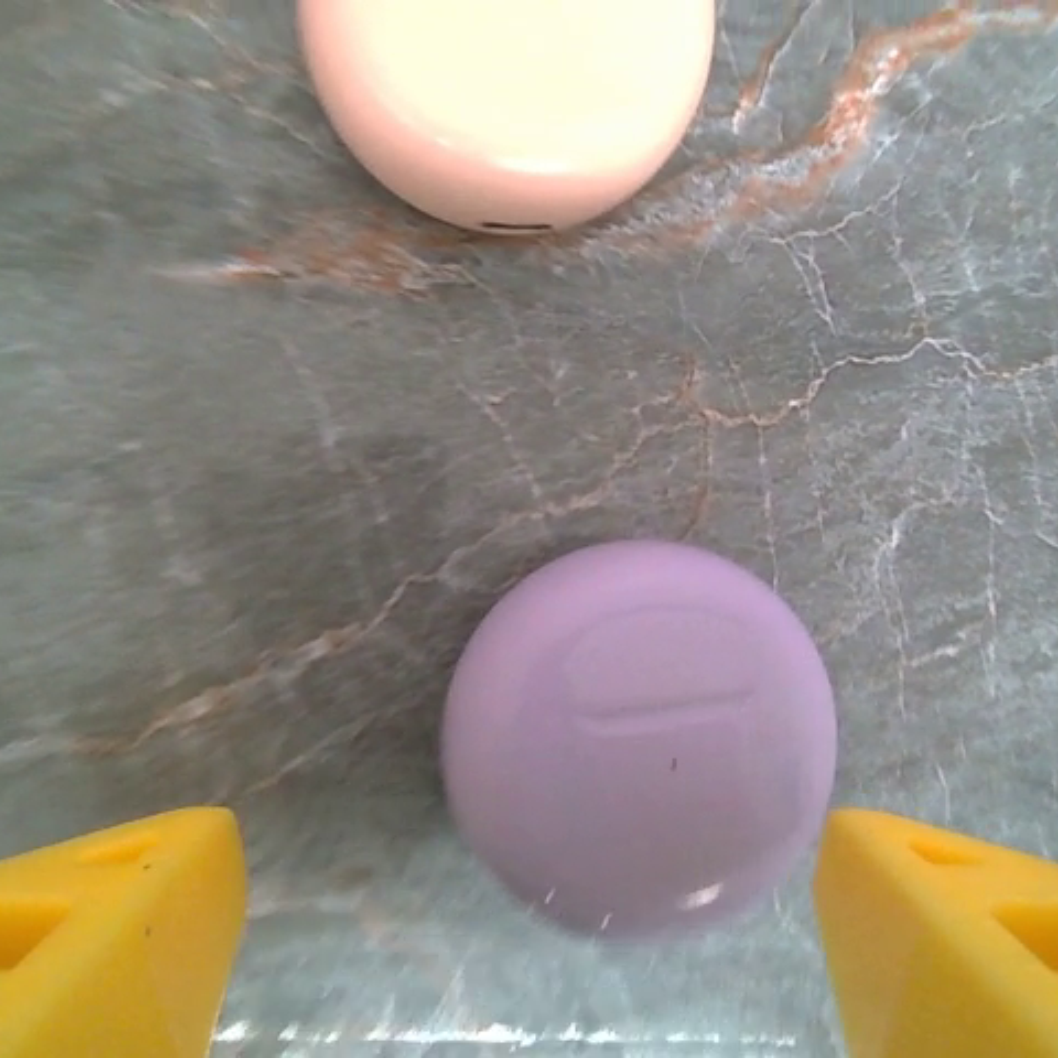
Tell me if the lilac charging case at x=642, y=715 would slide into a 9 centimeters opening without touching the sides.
yes
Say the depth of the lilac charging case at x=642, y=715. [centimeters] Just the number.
10.1
